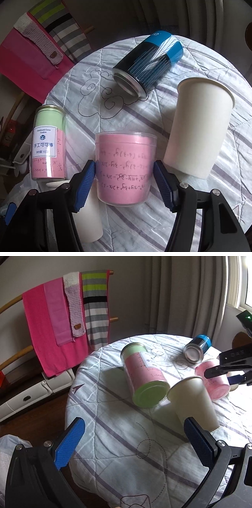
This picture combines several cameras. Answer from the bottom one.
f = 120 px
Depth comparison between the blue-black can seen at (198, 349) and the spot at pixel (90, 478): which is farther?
the blue-black can seen at (198, 349)
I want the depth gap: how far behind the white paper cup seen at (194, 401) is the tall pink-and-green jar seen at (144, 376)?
36 mm
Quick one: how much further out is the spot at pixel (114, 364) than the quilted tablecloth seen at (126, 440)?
141 mm
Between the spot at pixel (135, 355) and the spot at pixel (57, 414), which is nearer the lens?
the spot at pixel (135, 355)
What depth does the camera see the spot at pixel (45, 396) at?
1026 mm
